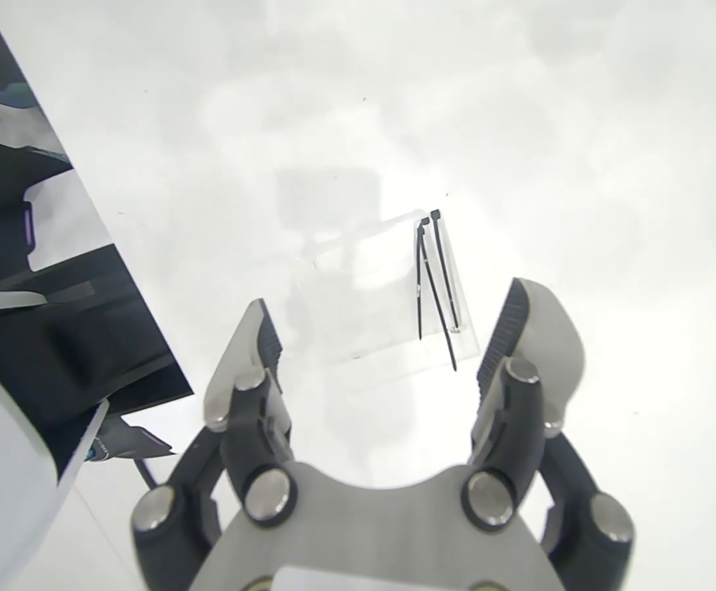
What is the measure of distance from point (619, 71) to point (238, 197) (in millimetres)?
253

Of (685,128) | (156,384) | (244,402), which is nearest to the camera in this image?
(244,402)

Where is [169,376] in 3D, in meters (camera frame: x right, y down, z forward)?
(-0.357, 0.155, 0.590)

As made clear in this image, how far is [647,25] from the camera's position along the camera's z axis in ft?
0.512

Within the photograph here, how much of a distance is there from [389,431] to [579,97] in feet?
0.886

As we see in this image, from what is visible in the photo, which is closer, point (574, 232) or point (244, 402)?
point (244, 402)

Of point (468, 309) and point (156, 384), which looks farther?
point (156, 384)

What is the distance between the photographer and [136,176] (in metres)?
0.201

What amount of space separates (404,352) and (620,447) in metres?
0.203

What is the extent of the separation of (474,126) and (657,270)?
167mm

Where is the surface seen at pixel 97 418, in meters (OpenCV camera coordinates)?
(-0.390, 0.186, 0.478)

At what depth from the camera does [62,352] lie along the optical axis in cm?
46.8

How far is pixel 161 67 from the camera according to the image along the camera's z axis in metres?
0.184

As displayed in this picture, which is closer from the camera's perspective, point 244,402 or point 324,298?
point 244,402

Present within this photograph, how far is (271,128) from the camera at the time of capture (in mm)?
188

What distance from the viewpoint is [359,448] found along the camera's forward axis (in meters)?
0.243

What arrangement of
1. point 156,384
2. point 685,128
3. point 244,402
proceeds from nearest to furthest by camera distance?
point 244,402, point 685,128, point 156,384

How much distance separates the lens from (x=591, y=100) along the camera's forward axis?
16.8cm

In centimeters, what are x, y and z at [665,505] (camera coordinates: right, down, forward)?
(27.4, 18.7, 23.8)

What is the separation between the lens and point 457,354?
0.217 metres

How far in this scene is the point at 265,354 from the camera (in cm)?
10.6

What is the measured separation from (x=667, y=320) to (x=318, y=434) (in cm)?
28.3

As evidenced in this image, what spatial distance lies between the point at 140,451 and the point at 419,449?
0.675 meters
